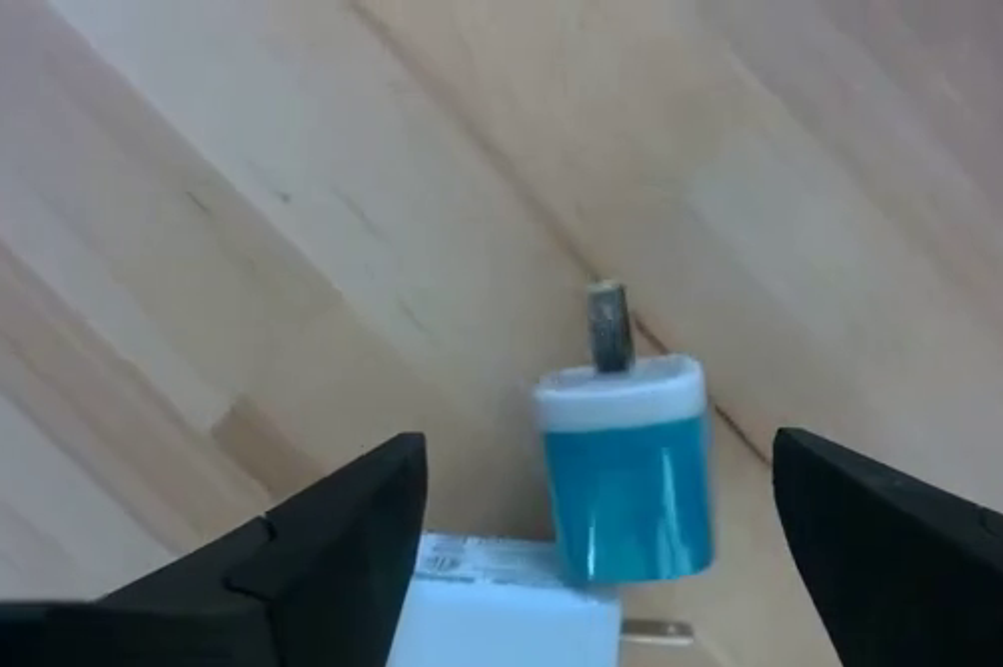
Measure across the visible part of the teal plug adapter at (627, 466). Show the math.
True span ≈ 5.8 cm
Opposite edges: (606, 283), (641, 582)
Span in the image = √((641 − 606)² + (582 − 283)²) = 301 px
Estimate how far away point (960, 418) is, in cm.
13.5
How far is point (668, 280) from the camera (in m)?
0.134
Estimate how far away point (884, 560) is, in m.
0.078
